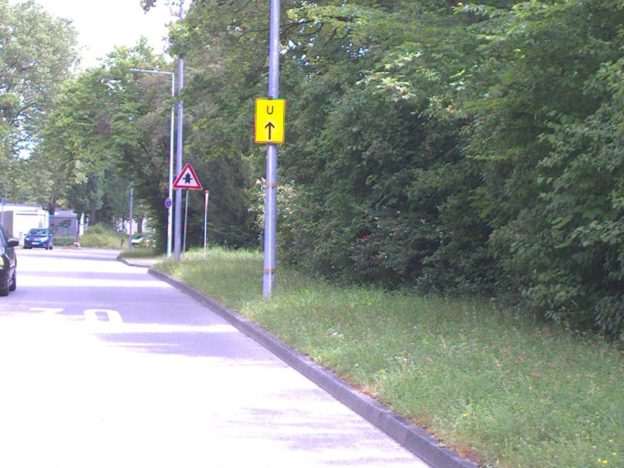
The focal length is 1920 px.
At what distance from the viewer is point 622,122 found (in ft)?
54.5

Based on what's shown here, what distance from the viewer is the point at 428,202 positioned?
87.4 ft

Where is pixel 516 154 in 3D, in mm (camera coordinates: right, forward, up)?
(2277, 21380, 889)

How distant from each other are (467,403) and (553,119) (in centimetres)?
651

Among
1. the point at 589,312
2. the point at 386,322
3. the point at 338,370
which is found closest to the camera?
the point at 338,370

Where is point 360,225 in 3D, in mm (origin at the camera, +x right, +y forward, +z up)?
(717, 28143, 127)

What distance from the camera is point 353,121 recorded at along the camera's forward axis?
87.0 feet

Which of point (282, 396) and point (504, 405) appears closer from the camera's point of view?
point (504, 405)

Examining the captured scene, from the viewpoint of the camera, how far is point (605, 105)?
58.9ft

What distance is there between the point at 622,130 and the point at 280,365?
4466mm

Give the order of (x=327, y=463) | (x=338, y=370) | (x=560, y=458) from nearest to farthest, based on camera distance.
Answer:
(x=560, y=458) < (x=327, y=463) < (x=338, y=370)

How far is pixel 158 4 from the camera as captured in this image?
3373 cm

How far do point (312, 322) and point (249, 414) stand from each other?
728 cm

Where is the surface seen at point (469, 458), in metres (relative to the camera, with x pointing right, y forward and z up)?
(0.90, 10.89, -1.26)

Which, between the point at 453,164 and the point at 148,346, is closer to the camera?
the point at 148,346

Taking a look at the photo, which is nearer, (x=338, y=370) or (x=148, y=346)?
(x=338, y=370)

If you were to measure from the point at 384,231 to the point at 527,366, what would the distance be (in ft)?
43.0

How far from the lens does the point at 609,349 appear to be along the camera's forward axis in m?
16.5

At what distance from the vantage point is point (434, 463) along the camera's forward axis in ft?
38.1

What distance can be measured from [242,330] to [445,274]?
3.66m

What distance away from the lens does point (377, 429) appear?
13.4 m

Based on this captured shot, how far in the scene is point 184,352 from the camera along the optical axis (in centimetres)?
2055

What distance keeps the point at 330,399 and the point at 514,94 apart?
15.9ft
